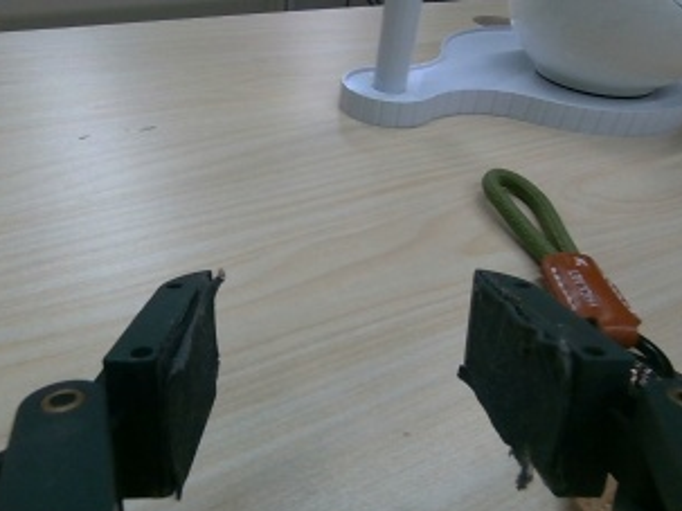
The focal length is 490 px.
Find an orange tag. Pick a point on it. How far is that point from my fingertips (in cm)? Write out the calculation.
Where the fingertips would meet: pixel (348, 297), depth ≈ 11.2 cm
Orange tag: pixel (579, 287), depth ≈ 16.5 cm
Forward = object depth - fingertip depth = 16.5 - 11.2 = 5.3 cm
Right of the fingertips ≈ 8.4 cm
Down from the fingertips ≈ 0.0 cm
Distance = √(forward² + right² + down²) = √(5.3² + 8.4² + 0.0²) = 9.9 cm
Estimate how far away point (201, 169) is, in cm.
23.1
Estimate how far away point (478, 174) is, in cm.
24.1
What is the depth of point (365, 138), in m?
0.263
